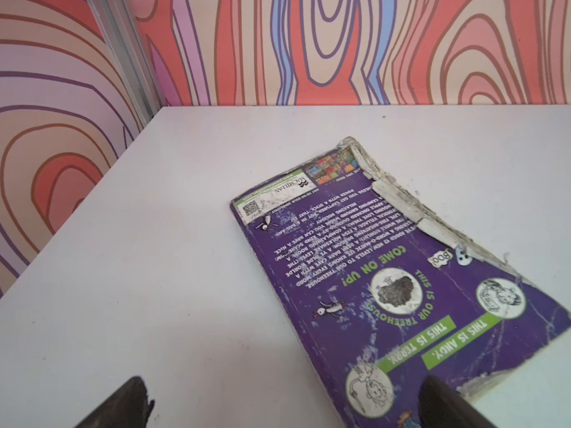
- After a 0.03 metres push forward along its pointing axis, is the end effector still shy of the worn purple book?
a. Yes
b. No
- a.
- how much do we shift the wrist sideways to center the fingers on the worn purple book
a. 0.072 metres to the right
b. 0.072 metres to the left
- a.
